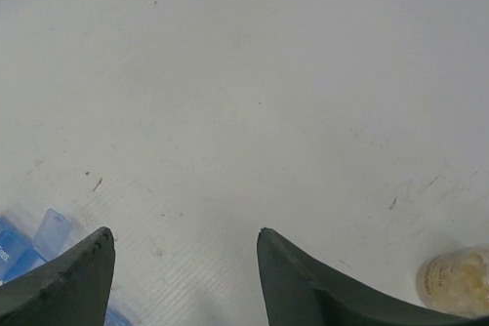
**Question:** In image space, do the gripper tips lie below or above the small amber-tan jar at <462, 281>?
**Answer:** Above

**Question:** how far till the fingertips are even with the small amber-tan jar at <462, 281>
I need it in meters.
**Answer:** Approx. 0.031 meters

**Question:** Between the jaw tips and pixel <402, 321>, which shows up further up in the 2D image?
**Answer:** The jaw tips

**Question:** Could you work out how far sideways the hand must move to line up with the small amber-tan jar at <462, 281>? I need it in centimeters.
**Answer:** Right by 18.2 centimeters

